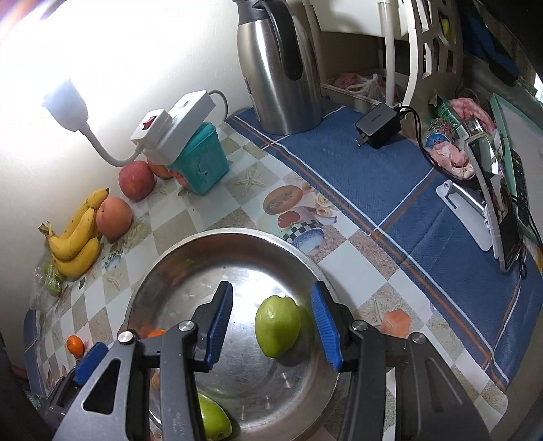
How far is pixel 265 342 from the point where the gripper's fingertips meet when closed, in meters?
0.056

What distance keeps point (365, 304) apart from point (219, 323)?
147 mm

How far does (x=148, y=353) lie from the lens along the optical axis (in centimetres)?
6.0

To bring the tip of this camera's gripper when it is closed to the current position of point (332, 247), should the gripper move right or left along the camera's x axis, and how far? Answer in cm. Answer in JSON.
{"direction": "right", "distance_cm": 6.4}

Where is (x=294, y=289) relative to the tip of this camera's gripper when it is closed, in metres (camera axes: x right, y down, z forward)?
(0.022, 0.017, 0.064)

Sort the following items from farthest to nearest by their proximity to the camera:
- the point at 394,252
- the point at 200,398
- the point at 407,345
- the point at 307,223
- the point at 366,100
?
the point at 366,100, the point at 307,223, the point at 394,252, the point at 200,398, the point at 407,345

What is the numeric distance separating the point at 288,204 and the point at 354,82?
38.6cm

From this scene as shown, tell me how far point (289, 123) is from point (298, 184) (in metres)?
0.138

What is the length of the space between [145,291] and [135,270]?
0.075 metres

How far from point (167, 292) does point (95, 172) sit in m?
0.341

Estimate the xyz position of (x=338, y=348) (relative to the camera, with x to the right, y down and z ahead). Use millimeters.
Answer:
(25, 42, 65)

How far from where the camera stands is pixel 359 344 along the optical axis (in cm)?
6.5

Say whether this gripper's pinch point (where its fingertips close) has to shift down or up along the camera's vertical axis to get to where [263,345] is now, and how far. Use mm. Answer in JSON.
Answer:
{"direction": "down", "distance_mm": 55}

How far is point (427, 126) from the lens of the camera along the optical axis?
287 mm

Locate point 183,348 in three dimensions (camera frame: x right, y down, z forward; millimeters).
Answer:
(-31, 42, 62)

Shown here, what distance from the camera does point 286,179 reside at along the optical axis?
0.904 ft

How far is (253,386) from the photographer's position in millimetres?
157

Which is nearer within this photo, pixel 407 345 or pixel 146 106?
pixel 407 345

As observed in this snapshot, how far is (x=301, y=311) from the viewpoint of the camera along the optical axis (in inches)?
7.22

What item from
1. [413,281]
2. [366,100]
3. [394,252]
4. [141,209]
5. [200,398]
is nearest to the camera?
[200,398]

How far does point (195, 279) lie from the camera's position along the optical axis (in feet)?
0.745

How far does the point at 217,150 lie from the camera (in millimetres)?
276

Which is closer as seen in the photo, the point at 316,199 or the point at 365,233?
the point at 365,233

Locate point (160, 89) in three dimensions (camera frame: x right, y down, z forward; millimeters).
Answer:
(-223, -292, 305)

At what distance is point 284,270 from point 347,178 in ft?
0.497

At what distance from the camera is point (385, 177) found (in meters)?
0.244
